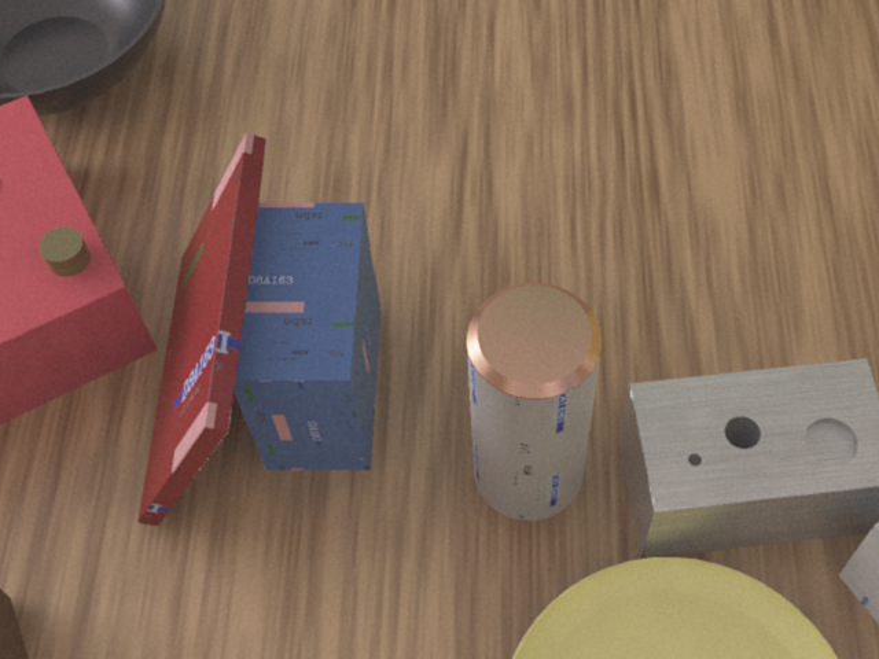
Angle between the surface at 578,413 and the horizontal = 90 deg
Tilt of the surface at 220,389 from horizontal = 28 deg
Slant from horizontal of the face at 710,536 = 90 deg
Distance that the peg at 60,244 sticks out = 1.3 cm
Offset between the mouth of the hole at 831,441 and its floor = 0.4 cm
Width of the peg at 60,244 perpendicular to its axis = 2.0 cm
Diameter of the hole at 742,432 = 1.6 cm
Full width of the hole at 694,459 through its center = 0.6 cm
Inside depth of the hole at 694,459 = 0.6 cm
